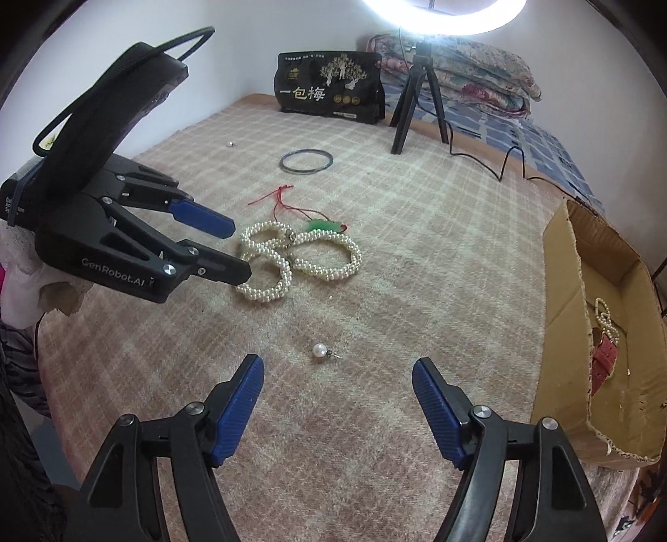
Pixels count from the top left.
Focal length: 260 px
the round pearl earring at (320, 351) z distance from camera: 16 cm
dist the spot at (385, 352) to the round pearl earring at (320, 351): 4 cm
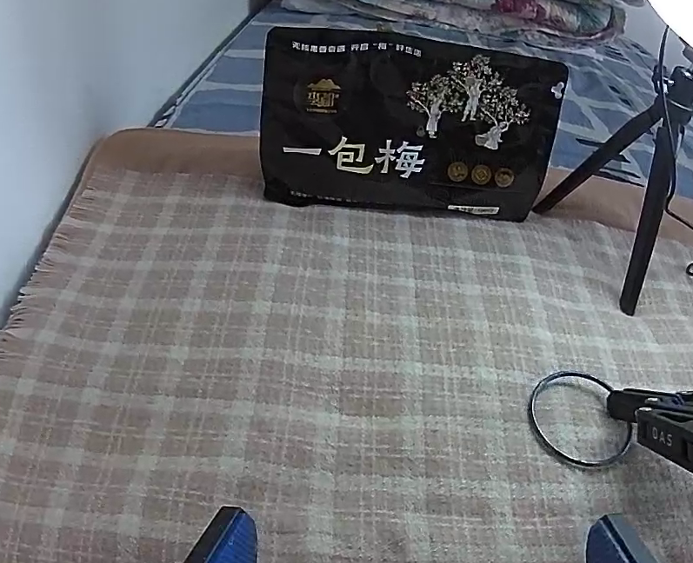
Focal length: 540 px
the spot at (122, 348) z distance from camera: 32 cm
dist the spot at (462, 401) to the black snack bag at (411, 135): 22 cm
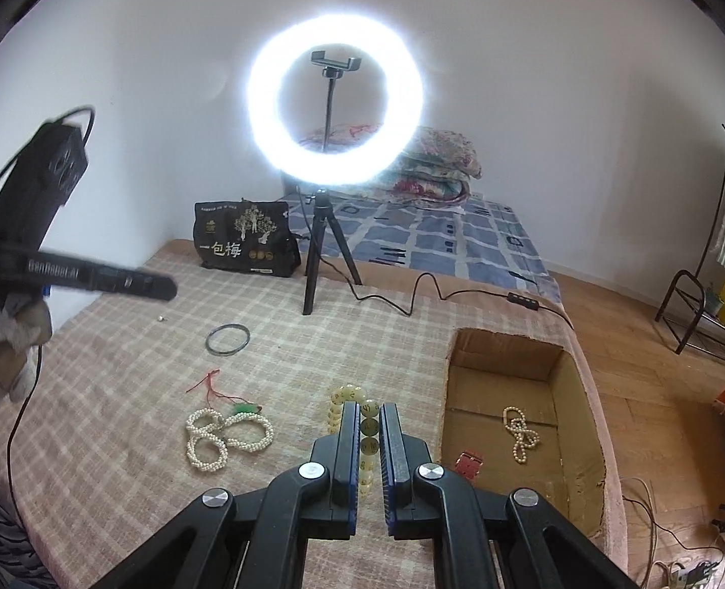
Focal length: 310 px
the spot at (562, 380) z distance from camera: 33 cm
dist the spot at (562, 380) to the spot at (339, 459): 38 cm
